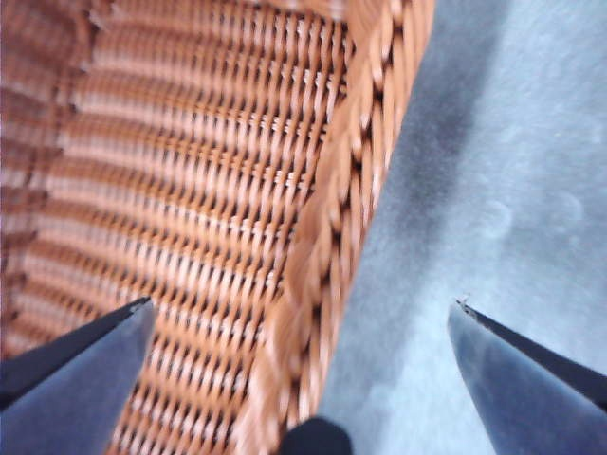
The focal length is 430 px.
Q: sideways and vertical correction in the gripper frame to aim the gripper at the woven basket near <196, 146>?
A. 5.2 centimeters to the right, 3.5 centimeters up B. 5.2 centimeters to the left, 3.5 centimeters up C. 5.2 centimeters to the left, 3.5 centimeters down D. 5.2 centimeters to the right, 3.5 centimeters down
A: B.
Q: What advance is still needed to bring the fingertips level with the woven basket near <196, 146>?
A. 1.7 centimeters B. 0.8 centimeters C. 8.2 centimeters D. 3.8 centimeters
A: C.
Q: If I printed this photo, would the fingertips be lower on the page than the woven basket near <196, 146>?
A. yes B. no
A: A.
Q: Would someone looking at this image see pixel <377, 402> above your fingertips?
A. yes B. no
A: B.
